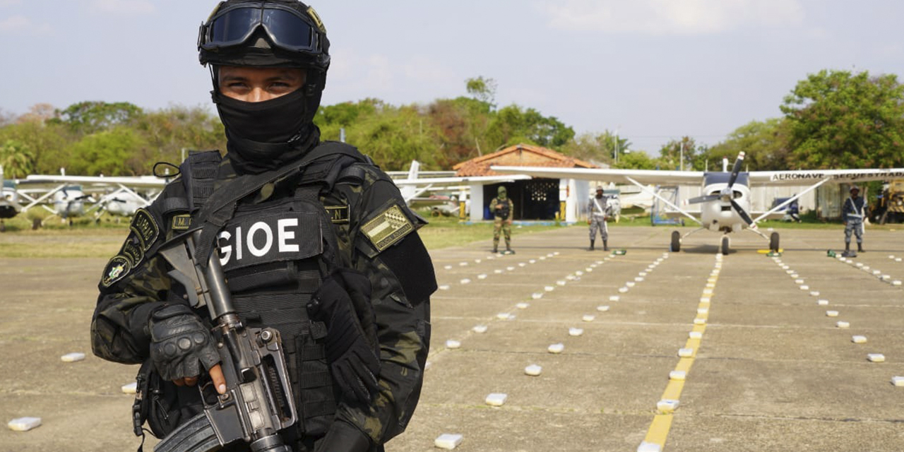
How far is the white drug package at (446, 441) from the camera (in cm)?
481.6
